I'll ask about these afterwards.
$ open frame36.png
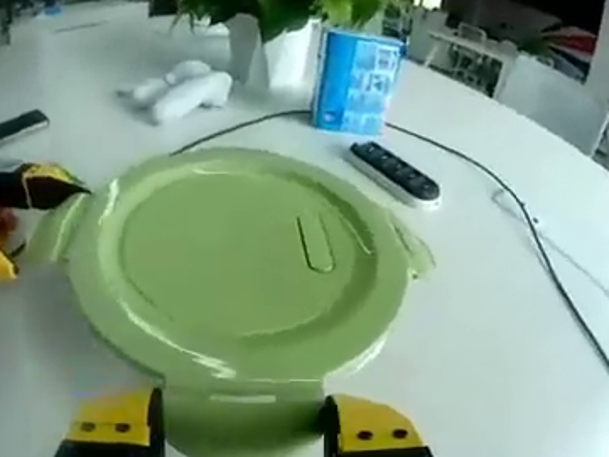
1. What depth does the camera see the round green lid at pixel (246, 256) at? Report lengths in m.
0.163 m
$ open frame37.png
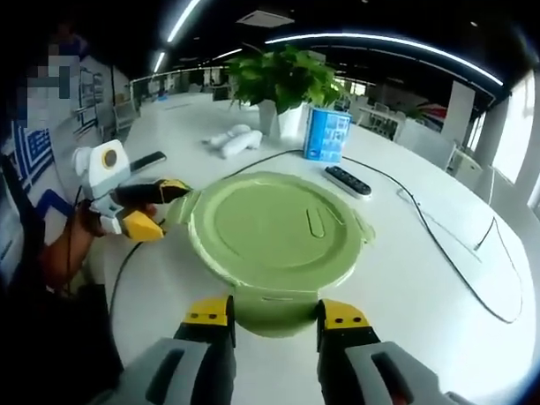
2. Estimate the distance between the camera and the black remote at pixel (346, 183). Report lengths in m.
0.363 m
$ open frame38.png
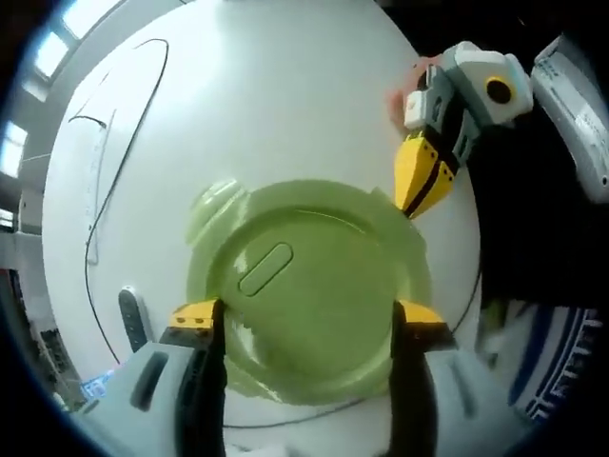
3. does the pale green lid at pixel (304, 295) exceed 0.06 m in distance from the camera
yep
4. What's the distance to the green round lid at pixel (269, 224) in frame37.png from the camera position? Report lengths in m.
0.158 m
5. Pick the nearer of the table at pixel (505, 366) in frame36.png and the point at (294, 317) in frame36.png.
the point at (294, 317) in frame36.png
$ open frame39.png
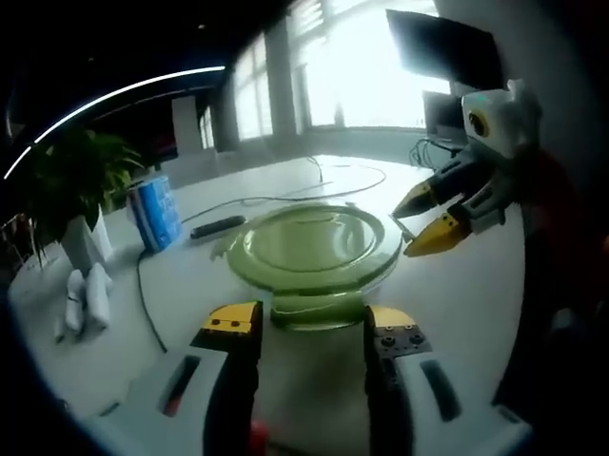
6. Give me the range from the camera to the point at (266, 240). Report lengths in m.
0.188 m
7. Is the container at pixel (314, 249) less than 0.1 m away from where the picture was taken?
nope
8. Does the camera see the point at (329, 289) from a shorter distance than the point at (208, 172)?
yep
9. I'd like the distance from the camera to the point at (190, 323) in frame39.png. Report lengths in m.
0.173 m
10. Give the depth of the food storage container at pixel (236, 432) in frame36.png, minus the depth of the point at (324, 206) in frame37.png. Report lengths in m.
-0.082 m
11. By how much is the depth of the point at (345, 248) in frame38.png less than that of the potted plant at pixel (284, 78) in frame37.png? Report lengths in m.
0.314 m
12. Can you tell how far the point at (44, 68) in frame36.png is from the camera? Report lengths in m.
0.620 m
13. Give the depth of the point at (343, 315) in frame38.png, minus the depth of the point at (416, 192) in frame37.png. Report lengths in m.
-0.280 m
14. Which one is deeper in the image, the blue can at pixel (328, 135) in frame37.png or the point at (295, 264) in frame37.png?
the blue can at pixel (328, 135) in frame37.png
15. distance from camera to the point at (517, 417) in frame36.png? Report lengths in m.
0.185 m
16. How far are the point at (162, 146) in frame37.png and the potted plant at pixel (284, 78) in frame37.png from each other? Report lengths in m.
0.431 m
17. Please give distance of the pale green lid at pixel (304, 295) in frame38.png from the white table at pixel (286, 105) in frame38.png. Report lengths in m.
0.201 m
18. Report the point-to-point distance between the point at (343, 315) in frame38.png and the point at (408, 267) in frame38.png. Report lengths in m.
0.051 m
